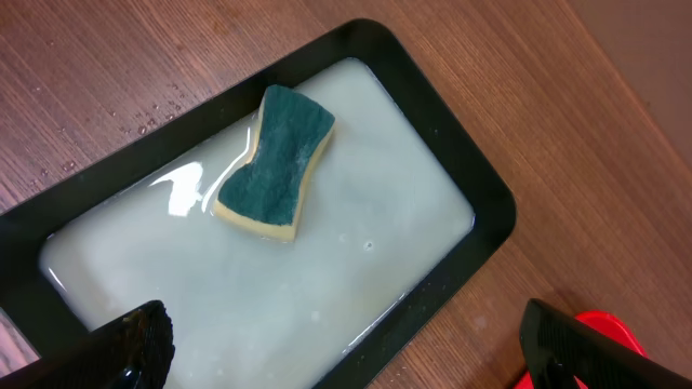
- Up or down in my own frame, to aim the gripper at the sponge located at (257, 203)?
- Down.
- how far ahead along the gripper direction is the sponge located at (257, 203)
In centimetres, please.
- 11.6 centimetres.
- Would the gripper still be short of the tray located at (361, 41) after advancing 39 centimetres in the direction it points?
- No.
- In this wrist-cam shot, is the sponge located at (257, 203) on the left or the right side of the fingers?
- Left.
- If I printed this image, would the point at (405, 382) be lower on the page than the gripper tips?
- Yes.
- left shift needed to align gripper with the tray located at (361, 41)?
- No.
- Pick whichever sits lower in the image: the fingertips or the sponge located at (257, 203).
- The fingertips.
